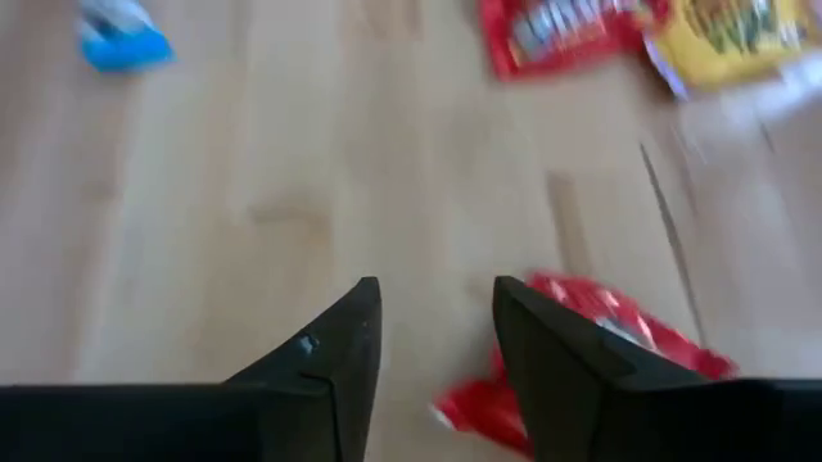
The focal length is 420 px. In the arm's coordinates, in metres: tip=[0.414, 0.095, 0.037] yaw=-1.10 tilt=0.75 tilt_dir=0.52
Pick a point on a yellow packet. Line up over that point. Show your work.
Yellow packet: at (726, 40)
Going straight down, the gripper lands at: (443, 326)
Gap right in the picture ≈ 0.126 m
Gap up in the picture ≈ 0.121 m
Picture right, in the arm's axes = (cos(yaw), sin(yaw)) = (cos(-1.10), sin(-1.10)) = (0.454, -0.891)
Picture up, in the arm's axes = (-sin(yaw), cos(yaw)) = (0.891, 0.454)
Move = gap right × picture right + gap up × picture up = 0.126 × (0.454, -0.891) + 0.121 × (0.891, 0.454) = (0.165, -0.057) m
Goal = tip + move = (0.414, 0.095) + (0.165, -0.057) = (0.579, 0.038) m
Length of the move = √(0.165² + (-0.057)²) = 0.175 m
Lined up already (within 0.02 m)? 0.175 ≥ 0.02, so no
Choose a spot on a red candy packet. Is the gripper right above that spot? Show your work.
Red candy packet: at (478, 408)
Going straight down, the gripper lands at: (443, 326)
Gap right in the picture ≈ 0.010 m
Gap up in the picture ≈ -0.026 m
Picture right, in the arm's axes = (cos(yaw), sin(yaw)) = (cos(-1.10), sin(-1.10)) = (0.454, -0.891)
Picture up, in the arm's axes = (-sin(yaw), cos(yaw)) = (0.891, 0.454)
Move = gap right × picture right + gap up × picture up = 0.010 × (0.454, -0.891) + (-0.026) × (0.891, 0.454) = (-0.019, -0.021) m
Goal = tip + move = (0.414, 0.095) + (-0.019, -0.021) = (0.395, 0.074) m
Length of the move = √((-0.019)² + (-0.021)²) = 0.028 m
Lined up (within 0.02 m)? 0.028 ≥ 0.02, so no
